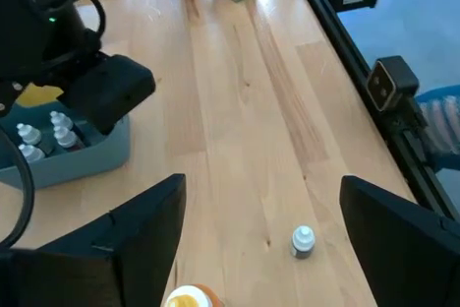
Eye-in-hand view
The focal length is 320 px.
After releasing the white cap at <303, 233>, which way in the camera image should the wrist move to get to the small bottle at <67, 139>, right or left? left
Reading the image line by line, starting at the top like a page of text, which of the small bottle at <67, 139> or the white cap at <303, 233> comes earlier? the small bottle
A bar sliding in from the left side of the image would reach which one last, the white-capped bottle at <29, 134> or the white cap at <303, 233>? the white cap
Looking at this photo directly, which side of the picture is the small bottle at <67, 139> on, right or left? left
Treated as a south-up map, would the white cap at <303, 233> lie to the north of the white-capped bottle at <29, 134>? yes
